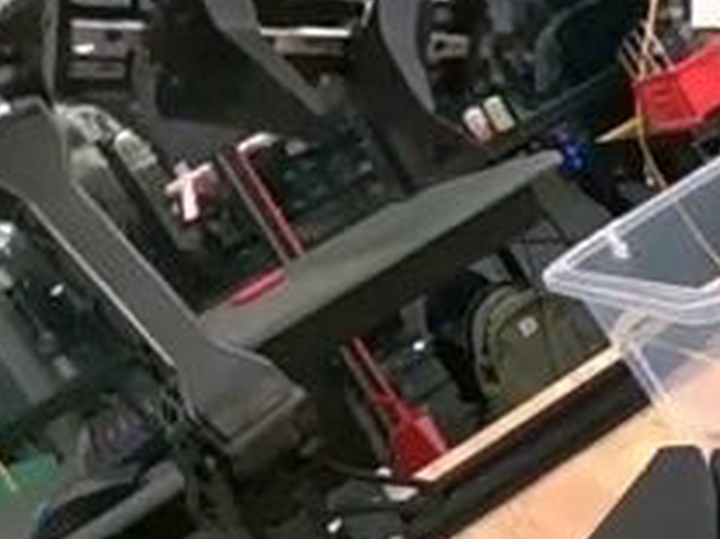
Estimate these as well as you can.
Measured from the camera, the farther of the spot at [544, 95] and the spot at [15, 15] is the spot at [544, 95].
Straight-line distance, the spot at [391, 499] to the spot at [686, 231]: 34 centimetres.
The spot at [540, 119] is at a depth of 366 centimetres.
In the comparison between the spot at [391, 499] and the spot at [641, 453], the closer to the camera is the spot at [641, 453].
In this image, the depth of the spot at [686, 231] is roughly 60 centimetres.
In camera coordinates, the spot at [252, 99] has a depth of 44 centimetres.
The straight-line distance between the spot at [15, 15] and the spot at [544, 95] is 316 centimetres.
